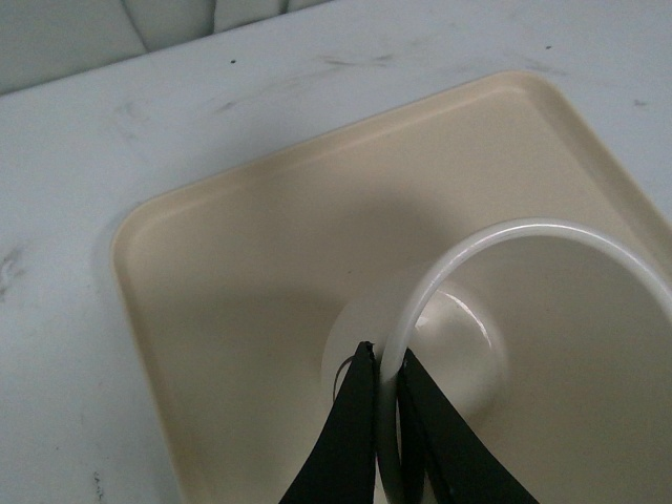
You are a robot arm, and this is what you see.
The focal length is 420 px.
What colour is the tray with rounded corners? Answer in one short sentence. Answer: The tray is beige.
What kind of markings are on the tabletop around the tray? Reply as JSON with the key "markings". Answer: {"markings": "dark smudges, scuffs and small specks"}
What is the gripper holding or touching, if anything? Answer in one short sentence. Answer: The gripper is holding the rim of a white cup-like container.
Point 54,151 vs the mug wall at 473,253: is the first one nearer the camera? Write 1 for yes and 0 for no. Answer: 0
